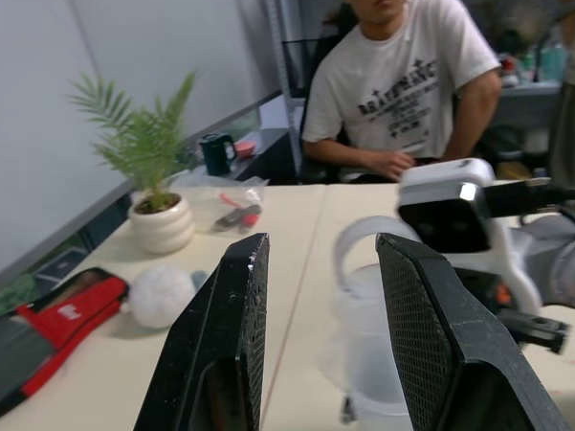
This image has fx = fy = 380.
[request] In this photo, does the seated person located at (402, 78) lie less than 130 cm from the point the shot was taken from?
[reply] Yes.
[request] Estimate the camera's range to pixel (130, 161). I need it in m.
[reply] 0.538 m.
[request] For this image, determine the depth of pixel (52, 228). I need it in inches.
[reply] 31.0 in.
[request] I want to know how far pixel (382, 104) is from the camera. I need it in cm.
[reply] 106.1 cm.
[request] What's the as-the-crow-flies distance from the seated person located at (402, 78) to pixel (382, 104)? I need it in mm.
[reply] 86 mm.
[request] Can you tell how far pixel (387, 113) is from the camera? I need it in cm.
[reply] 107.3 cm.
